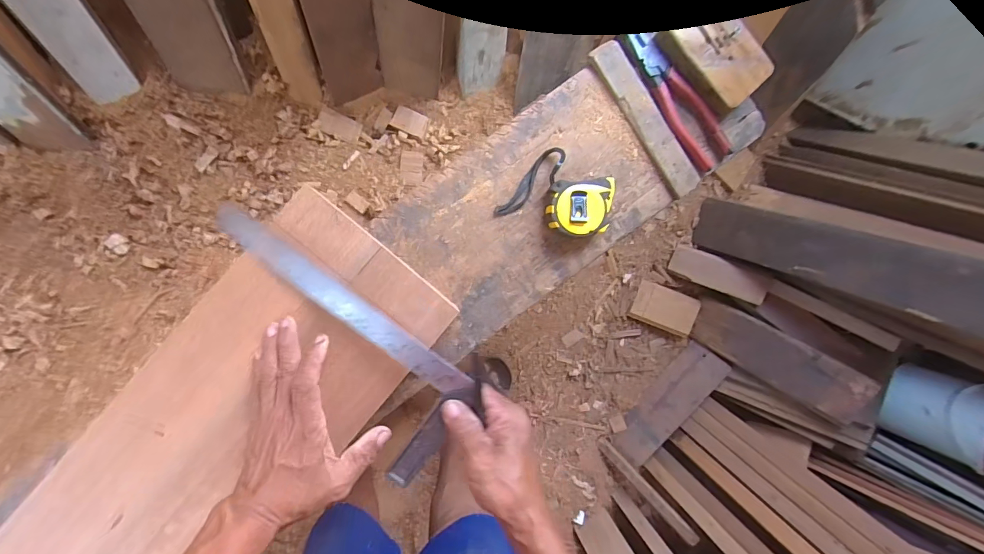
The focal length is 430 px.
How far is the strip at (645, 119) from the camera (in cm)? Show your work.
Opposite edges: (600, 45), (690, 192)
Actual size: about 19.8 cm
Size in the image = sqrt((690 - 600)^2 + (192 - 45)^2) = 172 px
Depth = focal length * actual size / size in the image = 430 * 19.8 / 172 = 49.5 cm
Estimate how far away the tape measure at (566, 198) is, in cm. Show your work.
Opposite edges: (506, 202), (607, 229)
Actual size: about 11.5 cm
Size in the image = sqrt((607 - 506)^2 + (229 - 202)^2) = 105 px
Depth = focal length * actual size / size in the image = 430 * 11.5 / 105 = 47.1 cm
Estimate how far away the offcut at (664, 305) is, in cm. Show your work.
Opposite edges: (634, 297), (695, 321)
Actual size: about 17.0 cm
Size in the image = sqrt((695 - 634)^2 + (321 - 297)^2) = 66 px
Depth = focal length * actual size / size in the image = 430 * 17.0 / 66 = 110.8 cm
